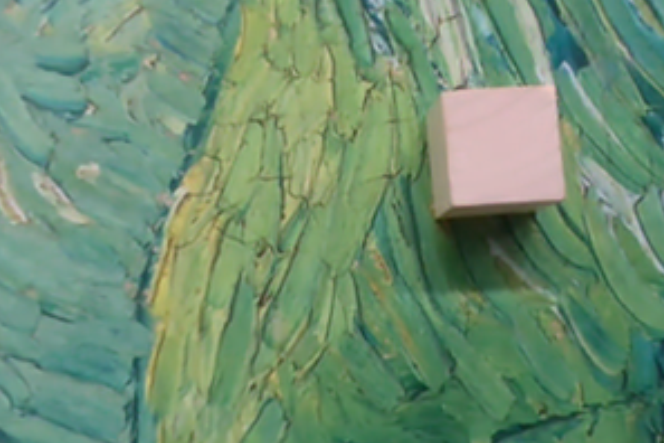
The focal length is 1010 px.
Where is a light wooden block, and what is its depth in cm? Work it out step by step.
Pixel: (497, 157)
Opposite edges: (491, 90), (501, 213)
Size in the image = sqrt((501 - 491)^2 + (213 - 90)^2) = 123 px
Physical size ≈ 3.1 cm
Distance = focal length * physical size / size in the image = 1010 * 3.1 / 123 = 25.5 cm
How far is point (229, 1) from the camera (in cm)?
27.7
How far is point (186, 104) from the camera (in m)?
0.273
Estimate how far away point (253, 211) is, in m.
0.274
